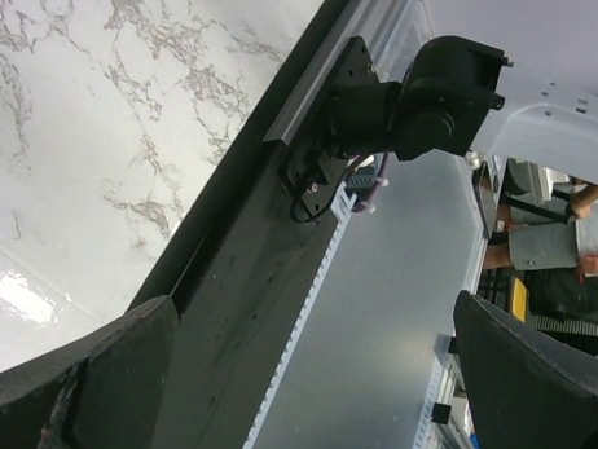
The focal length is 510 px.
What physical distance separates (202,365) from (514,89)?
30.4 cm

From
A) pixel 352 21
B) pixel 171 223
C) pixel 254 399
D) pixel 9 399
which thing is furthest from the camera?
pixel 352 21

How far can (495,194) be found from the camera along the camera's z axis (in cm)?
102.8

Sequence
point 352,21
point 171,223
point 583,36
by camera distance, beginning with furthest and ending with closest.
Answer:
point 583,36
point 352,21
point 171,223

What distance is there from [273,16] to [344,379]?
0.35 metres

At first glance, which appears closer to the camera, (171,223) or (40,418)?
(40,418)

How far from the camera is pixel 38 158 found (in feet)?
0.84

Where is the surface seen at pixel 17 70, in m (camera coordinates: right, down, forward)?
(-0.134, -0.073, 0.247)

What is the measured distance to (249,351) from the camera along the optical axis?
1.260 feet

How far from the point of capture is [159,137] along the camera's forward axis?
31.8cm

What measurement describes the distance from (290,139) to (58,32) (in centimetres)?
20.2

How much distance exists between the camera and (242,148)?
0.40m

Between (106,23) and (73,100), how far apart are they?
1.98 inches

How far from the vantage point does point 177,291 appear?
0.34 m

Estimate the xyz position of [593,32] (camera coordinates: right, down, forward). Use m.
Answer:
(0.374, -0.244, 0.632)

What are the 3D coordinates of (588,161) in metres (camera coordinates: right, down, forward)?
(0.223, -0.049, 0.381)

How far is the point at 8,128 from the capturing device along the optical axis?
0.24 meters

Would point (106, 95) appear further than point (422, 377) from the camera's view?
No

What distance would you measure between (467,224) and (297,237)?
1.723 ft

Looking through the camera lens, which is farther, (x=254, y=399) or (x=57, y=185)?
(x=254, y=399)

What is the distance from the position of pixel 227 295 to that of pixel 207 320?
0.03 metres

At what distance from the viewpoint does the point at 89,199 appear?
27.9 centimetres

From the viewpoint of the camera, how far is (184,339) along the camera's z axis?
33.2 cm
